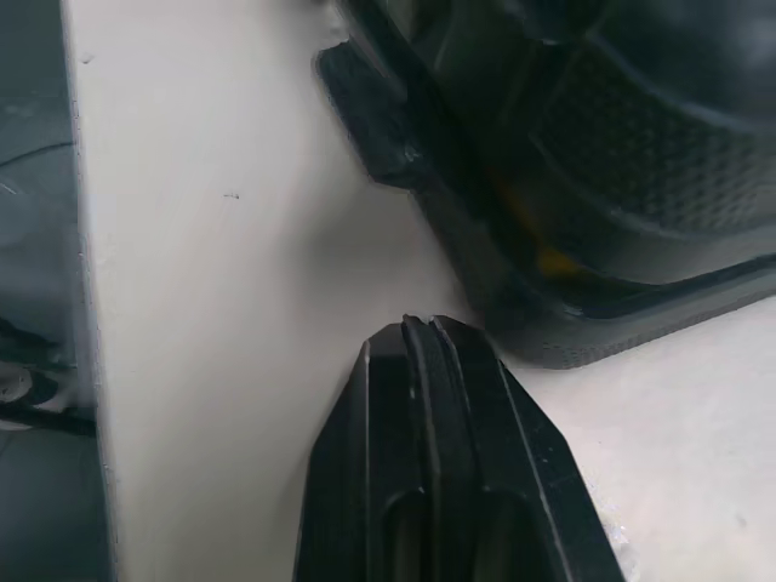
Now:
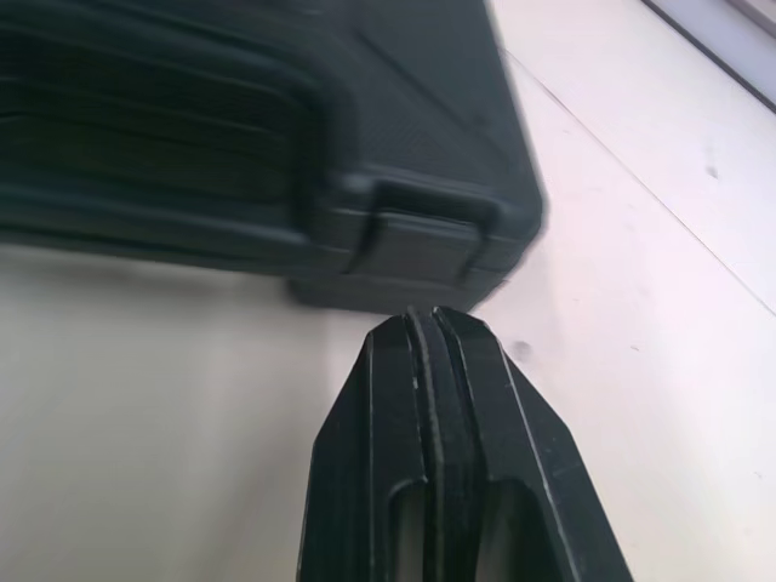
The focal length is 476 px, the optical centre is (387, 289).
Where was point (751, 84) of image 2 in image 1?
out of view
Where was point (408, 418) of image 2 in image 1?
on the gripper
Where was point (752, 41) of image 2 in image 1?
out of view
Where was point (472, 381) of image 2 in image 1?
on the gripper
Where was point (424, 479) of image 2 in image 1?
on the gripper
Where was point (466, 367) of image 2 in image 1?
on the gripper
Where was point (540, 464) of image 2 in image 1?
on the gripper
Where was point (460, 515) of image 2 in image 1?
on the gripper
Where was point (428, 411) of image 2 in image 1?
on the gripper
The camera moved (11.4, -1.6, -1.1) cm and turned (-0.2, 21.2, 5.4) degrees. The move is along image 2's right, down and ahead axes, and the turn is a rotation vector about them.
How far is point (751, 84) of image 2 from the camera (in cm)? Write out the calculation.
Match in image 1: out of view, so can't triangulate
Estimated depth ≈ 40.4 cm
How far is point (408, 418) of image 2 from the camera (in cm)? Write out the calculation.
Match in image 1: it moves with the camera, so can't triangulate
Estimated depth ≈ 6.1 cm
